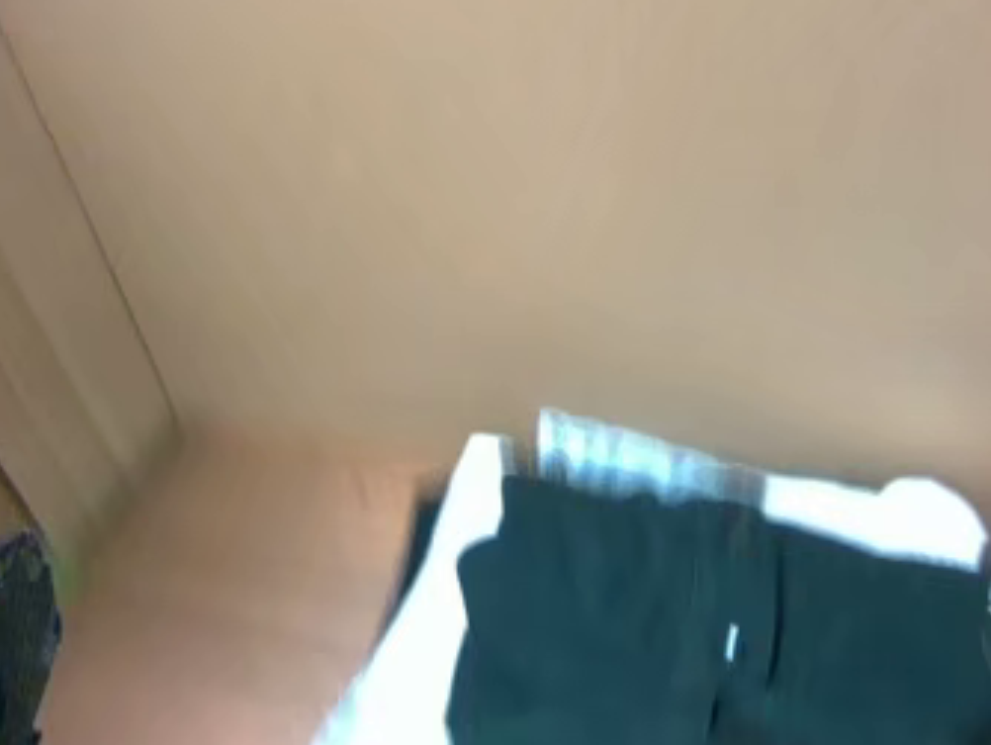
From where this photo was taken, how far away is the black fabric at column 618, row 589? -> 0.321m
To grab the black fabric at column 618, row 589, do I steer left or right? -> right
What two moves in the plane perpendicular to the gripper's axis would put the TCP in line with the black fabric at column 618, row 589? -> right 0.030m / down 0.173m
